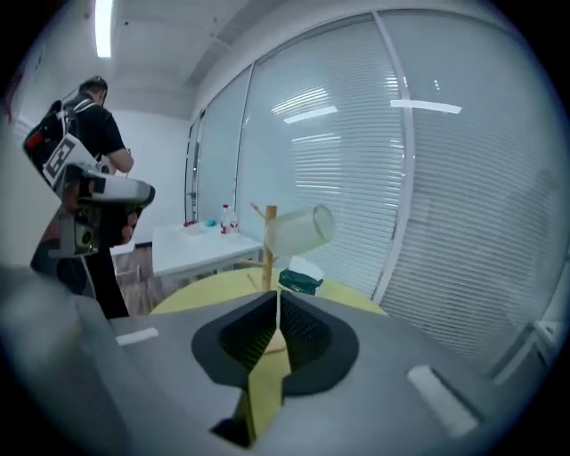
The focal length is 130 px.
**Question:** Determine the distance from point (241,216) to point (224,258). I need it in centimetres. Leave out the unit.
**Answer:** 47.8

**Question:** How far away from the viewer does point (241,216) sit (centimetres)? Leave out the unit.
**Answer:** 105.6

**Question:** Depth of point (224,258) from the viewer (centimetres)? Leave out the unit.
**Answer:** 64.2

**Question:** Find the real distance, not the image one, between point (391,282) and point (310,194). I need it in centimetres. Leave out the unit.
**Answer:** 54.9

